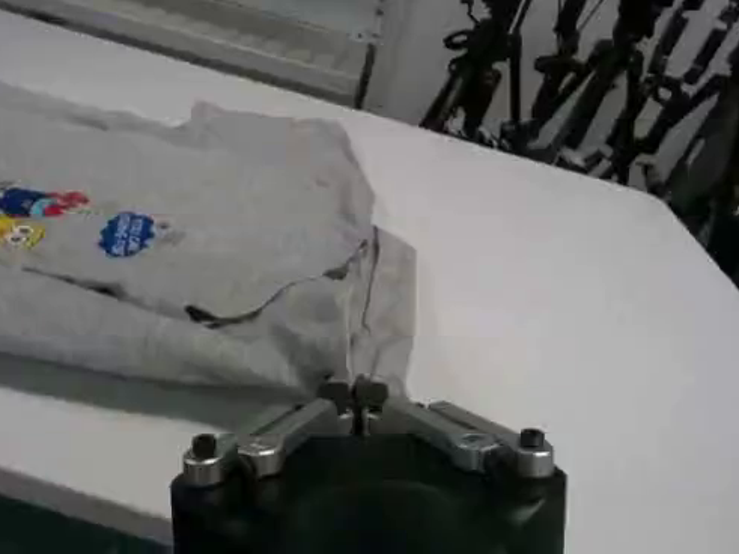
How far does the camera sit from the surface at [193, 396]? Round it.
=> 0.27 m
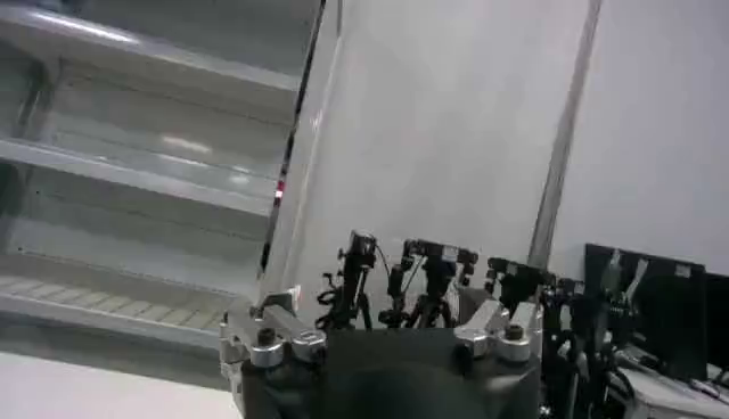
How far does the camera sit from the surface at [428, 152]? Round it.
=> 1.61 m
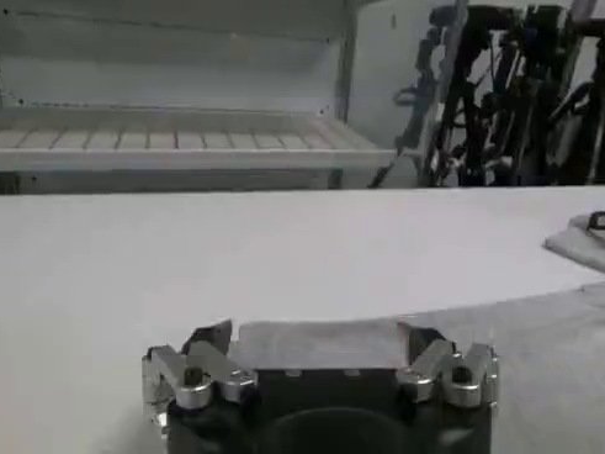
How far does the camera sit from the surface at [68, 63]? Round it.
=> 0.98 m
